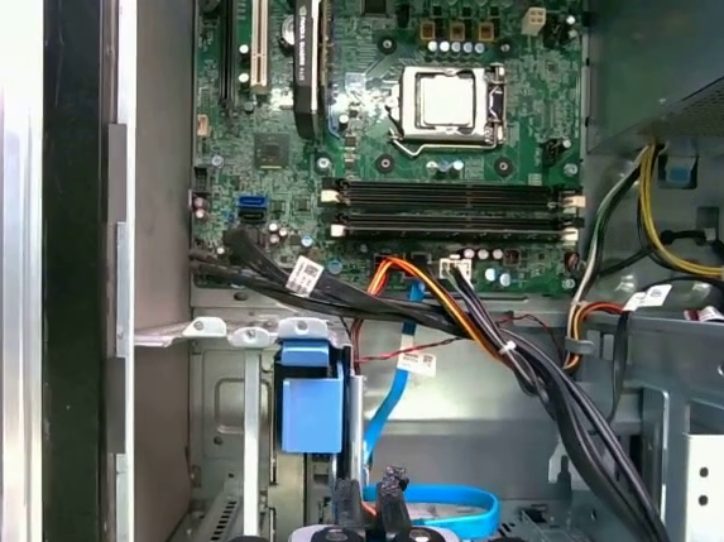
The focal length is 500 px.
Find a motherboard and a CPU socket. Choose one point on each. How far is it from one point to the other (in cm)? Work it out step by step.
Motherboard: pixel (373, 128), depth ≈ 31.2 cm
CPU socket: pixel (441, 104), depth ≈ 30.8 cm
Gap in the image plane ≈ 4.4 cm
Depth gap = 31.2 − 30.8 = 0.4 cm
Total distance = √(gap in the image plane² + depth gap²) = √(4.4² + 0.4²) = 4.4 cm
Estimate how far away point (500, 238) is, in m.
0.311
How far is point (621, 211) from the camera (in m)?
0.322
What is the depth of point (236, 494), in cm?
31.9
